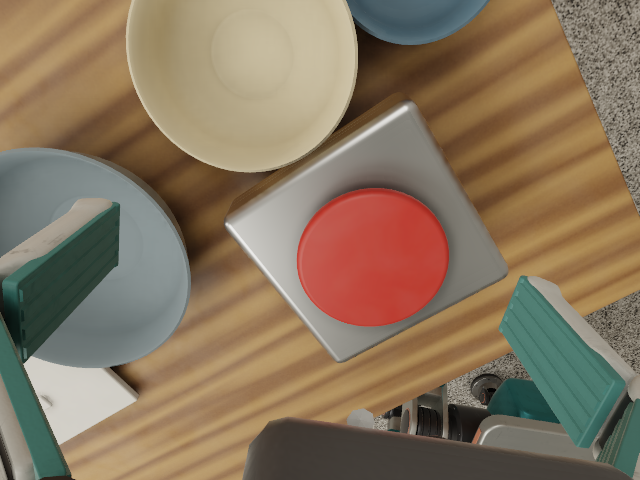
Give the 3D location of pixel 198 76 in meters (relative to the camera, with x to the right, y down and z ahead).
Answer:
(-0.085, -0.115, 0.329)

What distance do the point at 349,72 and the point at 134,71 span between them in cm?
13.2

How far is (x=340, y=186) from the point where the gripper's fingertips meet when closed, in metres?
0.139

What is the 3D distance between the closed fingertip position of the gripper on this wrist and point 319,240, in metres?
0.125

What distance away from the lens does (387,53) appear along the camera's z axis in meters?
0.335

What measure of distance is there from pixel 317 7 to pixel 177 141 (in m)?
0.125

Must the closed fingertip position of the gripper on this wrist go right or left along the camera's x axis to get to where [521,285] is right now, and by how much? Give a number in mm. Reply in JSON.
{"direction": "right", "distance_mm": 73}

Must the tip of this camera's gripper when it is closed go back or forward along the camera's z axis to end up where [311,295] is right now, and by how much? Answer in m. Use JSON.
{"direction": "forward", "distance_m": 0.142}

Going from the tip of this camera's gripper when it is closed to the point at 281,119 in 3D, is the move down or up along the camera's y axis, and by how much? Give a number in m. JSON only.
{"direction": "up", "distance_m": 0.097}

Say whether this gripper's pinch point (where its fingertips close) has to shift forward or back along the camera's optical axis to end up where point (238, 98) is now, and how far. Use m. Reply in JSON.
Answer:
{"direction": "forward", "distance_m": 0.167}

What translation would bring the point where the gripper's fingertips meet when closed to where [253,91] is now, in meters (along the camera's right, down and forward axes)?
(-0.048, -0.118, 0.166)

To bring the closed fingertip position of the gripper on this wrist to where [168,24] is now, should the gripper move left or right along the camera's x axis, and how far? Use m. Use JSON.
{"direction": "left", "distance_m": 0.099}

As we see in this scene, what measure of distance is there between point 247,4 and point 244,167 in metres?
0.109

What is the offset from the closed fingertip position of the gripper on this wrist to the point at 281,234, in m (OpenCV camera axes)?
(-0.026, -0.014, 0.145)

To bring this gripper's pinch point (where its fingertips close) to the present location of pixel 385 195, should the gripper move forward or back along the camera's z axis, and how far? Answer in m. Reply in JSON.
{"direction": "forward", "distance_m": 0.113}

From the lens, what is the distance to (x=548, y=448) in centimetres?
77.0

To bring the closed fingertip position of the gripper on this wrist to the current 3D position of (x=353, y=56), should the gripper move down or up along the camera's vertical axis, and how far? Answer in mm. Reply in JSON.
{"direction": "up", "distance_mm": 121}

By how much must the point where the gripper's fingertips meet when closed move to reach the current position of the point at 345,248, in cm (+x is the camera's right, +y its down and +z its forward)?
(1.6, -0.5, 12.7)

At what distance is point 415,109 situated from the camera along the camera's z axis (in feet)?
0.935

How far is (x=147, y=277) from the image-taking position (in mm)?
398
